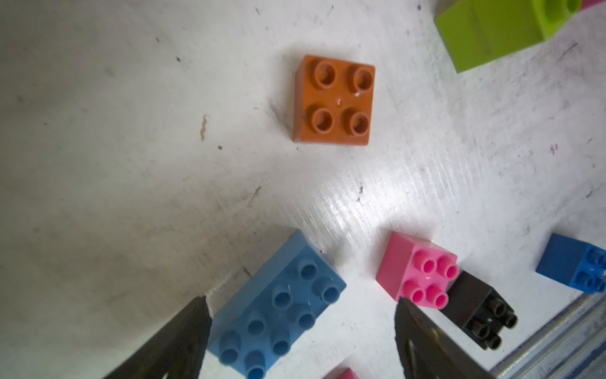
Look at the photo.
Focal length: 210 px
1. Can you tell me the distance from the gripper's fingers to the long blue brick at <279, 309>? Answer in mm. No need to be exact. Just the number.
10
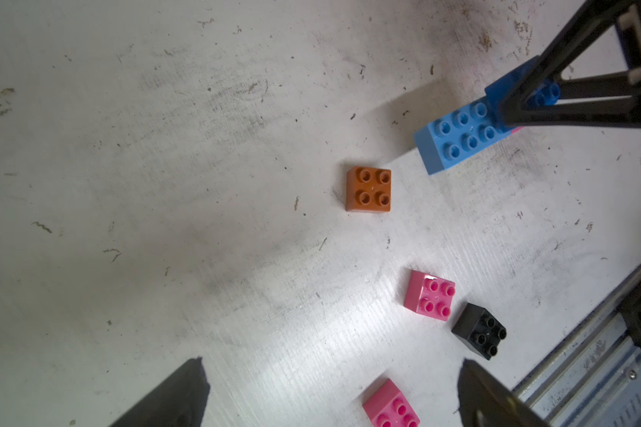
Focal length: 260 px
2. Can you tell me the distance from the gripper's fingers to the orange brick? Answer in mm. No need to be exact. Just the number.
133
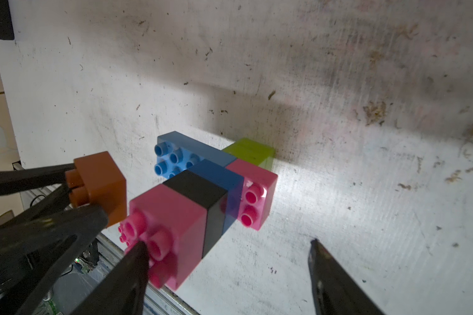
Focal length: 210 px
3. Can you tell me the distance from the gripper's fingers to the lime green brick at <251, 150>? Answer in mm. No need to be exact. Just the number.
89
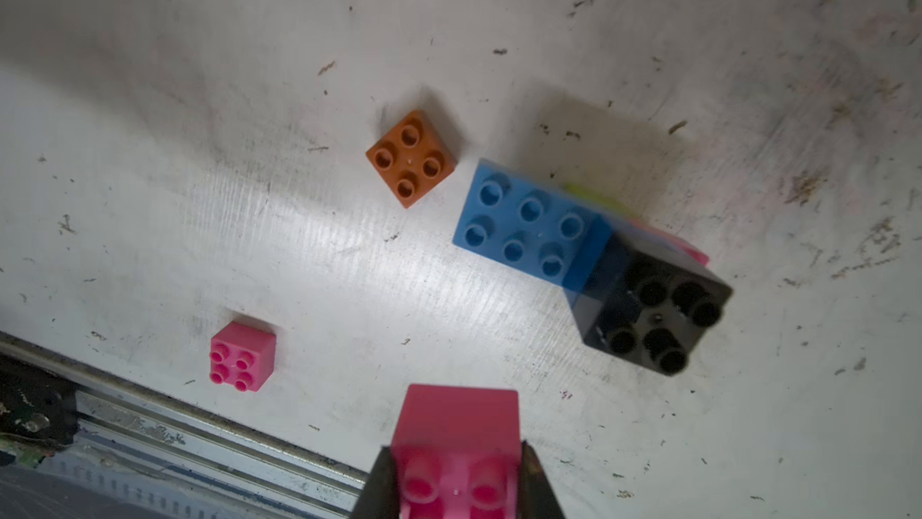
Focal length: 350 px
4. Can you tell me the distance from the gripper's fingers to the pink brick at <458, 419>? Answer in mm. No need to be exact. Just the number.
15
